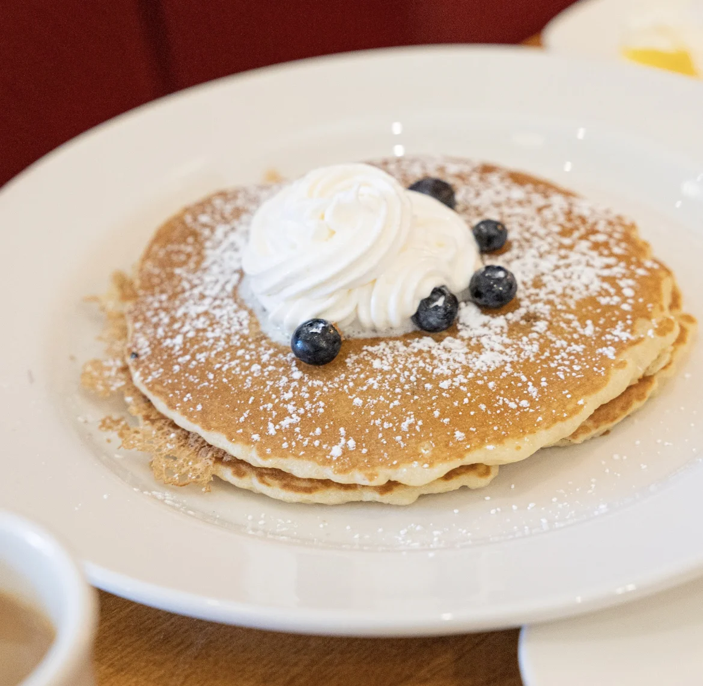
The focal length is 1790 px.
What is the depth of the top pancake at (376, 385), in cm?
52.0
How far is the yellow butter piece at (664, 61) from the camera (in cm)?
69.7
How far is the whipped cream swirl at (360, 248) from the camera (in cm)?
53.1
